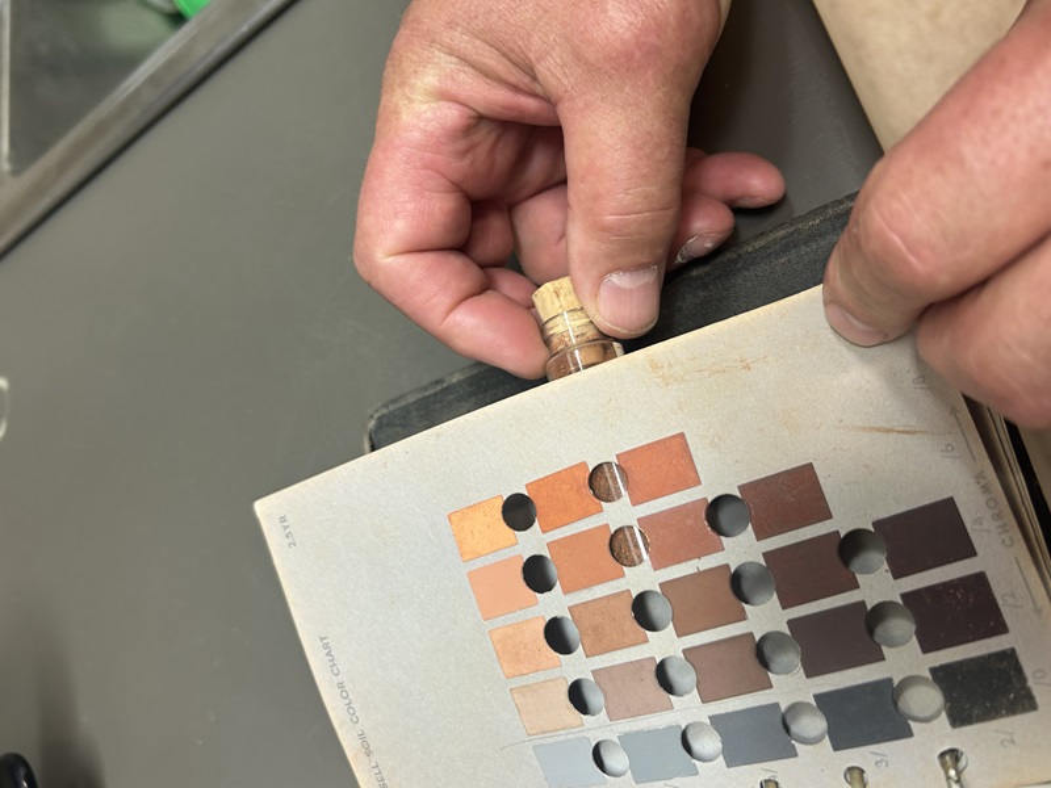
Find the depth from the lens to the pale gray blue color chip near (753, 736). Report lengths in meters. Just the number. 0.250
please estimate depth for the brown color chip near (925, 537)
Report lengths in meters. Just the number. 0.234
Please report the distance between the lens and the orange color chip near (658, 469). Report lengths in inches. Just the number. 10.0
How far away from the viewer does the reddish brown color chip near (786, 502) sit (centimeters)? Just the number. 24.4
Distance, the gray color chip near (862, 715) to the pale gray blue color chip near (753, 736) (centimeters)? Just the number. 2.5
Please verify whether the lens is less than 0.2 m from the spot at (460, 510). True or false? false
